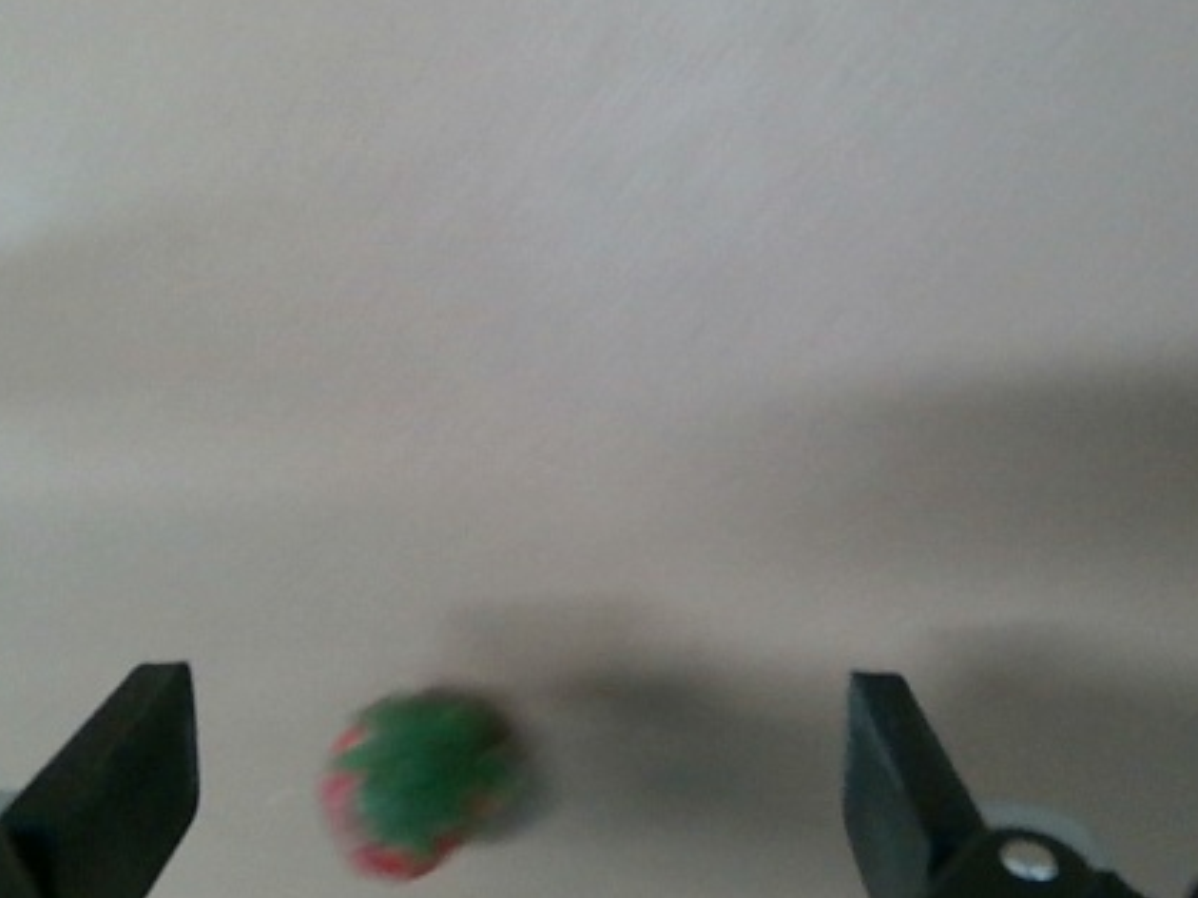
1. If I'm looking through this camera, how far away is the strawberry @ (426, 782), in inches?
About 8.0 in
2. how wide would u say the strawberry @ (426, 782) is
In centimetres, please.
About 3.8 cm
